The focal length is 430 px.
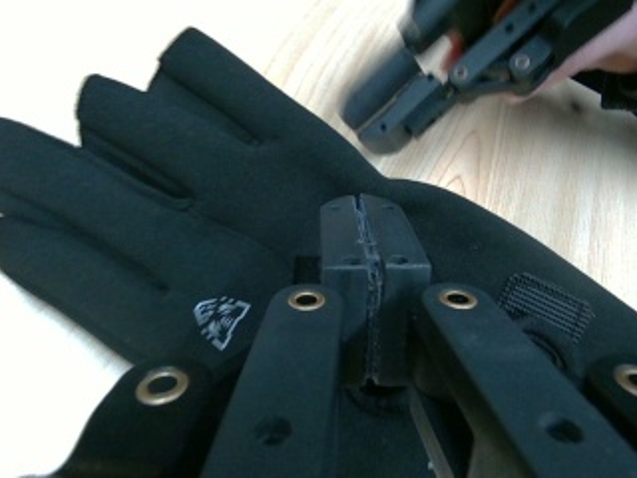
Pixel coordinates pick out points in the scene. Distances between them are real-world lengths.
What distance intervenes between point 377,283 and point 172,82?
171mm

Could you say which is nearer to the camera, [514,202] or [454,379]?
[454,379]

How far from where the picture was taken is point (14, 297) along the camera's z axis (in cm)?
14.5

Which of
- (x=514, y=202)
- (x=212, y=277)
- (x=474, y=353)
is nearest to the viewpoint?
(x=474, y=353)

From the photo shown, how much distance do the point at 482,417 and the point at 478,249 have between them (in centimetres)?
14.9

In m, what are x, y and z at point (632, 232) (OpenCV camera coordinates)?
(0.182, -0.004, 0.246)

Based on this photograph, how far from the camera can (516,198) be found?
0.235 m

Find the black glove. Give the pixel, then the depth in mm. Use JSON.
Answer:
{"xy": [154, 247], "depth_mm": 169}

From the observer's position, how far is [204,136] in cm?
19.2

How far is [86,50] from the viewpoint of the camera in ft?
0.688

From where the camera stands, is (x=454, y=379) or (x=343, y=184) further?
(x=343, y=184)

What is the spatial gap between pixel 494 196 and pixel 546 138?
75 mm

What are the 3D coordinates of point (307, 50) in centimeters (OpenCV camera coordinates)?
(-0.6, -11.1, 25.3)

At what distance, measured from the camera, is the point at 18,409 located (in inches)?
5.20

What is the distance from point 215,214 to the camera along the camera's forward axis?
0.605 ft

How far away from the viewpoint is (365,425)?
0.152 meters

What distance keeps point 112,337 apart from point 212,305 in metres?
0.036

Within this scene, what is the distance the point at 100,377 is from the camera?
0.464 feet
